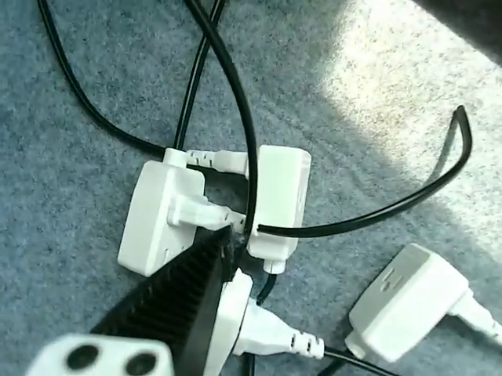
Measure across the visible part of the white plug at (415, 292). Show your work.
Real size ≈ 3.8 cm
Edge pixels: (407, 246), (423, 337)
Apparent size = sqrt((423 - 407)^2 + (337 - 246)^2) = 92 px
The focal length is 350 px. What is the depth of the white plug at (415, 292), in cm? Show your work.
Depth = focal length * real size / apparent size = 350 * 3.8 / 92 = 14.5 cm
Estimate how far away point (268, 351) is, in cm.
15.0
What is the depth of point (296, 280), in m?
0.176
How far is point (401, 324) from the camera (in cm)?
14.5
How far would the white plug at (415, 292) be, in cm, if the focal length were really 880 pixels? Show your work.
Depth = focal length * real size / apparent size = 880 * 3.8 / 92 = 36.3 cm
